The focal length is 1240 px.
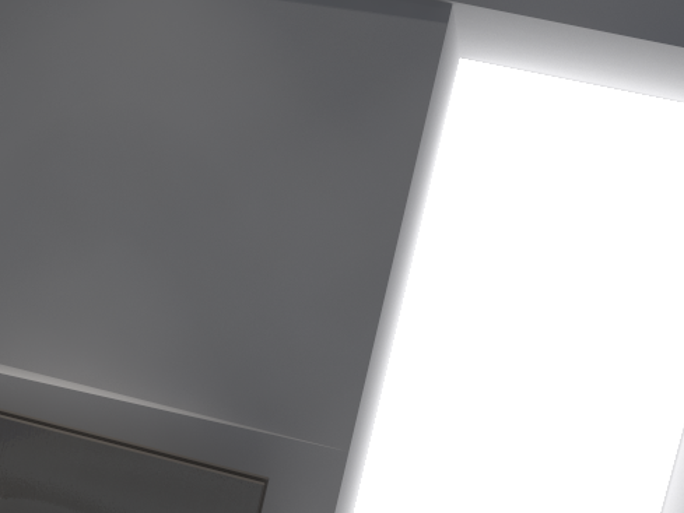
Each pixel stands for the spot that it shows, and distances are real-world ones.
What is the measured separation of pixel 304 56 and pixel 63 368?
3.23ft

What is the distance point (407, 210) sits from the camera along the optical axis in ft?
10.2

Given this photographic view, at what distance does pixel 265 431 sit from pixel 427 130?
856 millimetres

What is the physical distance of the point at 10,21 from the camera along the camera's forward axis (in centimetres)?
309

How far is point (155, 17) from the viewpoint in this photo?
9.99 feet

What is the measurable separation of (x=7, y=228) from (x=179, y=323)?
505mm

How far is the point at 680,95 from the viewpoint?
12.5ft

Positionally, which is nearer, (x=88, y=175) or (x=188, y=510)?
(x=188, y=510)

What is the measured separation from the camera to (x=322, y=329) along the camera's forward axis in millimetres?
3031

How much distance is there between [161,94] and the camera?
305 cm

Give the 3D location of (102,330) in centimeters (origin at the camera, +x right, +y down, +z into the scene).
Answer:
(-60, 19, 309)

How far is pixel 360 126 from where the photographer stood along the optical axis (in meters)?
3.00

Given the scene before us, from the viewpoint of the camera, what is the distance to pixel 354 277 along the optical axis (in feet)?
9.91

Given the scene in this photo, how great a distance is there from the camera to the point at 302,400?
304cm

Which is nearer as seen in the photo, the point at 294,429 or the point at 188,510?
the point at 188,510

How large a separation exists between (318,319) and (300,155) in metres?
0.40

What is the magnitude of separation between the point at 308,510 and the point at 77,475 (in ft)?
1.89

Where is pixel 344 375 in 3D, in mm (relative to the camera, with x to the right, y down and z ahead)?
(6, 291, 3031)

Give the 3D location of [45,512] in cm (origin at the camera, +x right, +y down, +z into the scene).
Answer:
(-71, 61, 289)

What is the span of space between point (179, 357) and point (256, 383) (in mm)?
205
